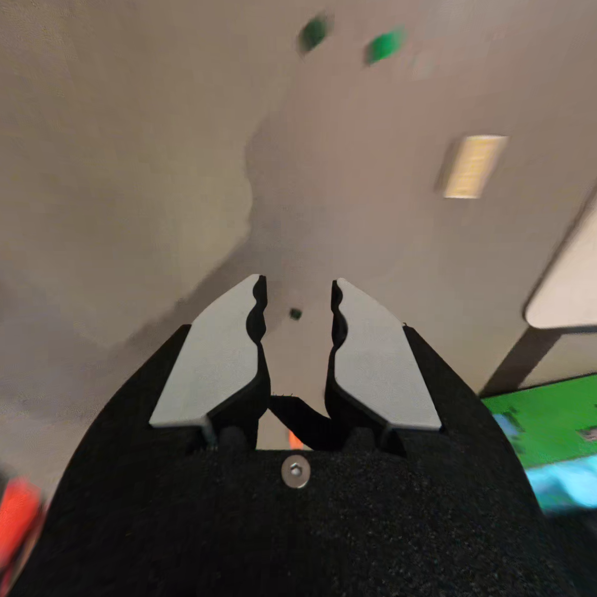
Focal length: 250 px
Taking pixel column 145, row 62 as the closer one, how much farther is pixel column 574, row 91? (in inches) 0.9 inches.
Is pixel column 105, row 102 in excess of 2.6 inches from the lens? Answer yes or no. Yes.
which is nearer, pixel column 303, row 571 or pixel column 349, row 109 Pixel column 303, row 571.
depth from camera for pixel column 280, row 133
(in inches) 5.3 inches.
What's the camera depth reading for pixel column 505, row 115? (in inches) 5.5 inches.
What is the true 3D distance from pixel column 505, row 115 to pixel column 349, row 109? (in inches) 3.5 inches.
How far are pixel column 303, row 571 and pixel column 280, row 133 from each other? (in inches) 6.4 inches.
